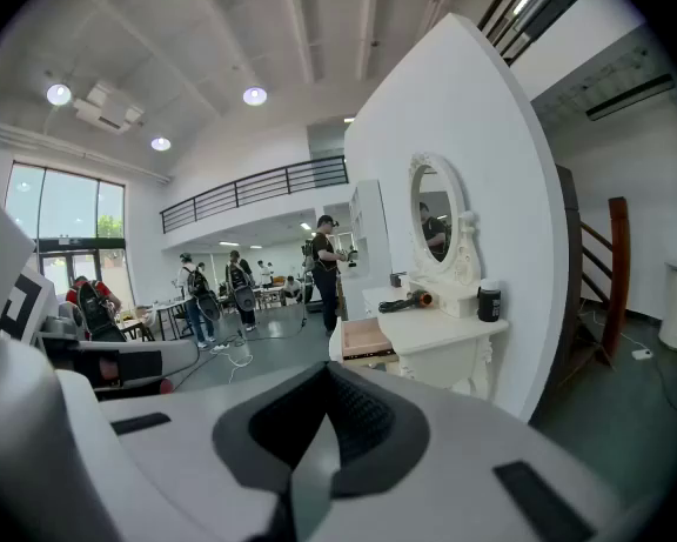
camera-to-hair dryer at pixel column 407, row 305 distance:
0.831 m
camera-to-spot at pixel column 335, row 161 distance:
4.171 m
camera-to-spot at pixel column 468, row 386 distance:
0.545 m
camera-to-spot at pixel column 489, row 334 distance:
0.496 m
